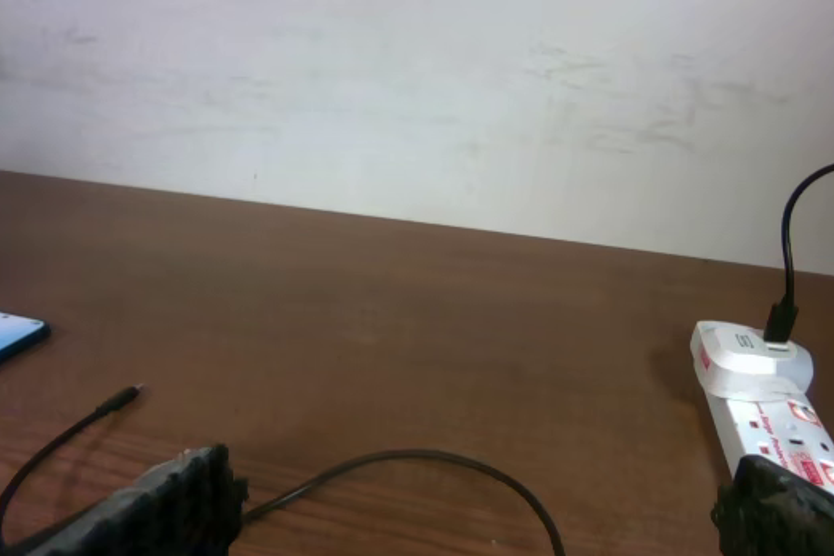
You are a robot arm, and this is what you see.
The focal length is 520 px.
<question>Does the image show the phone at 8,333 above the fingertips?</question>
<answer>yes</answer>
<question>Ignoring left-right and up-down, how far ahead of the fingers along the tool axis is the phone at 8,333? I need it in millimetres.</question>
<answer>253</answer>
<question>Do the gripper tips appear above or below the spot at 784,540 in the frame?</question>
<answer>above</answer>
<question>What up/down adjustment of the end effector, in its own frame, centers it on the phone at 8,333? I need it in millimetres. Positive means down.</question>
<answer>116</answer>
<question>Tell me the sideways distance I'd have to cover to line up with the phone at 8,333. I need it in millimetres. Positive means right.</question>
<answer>-351</answer>
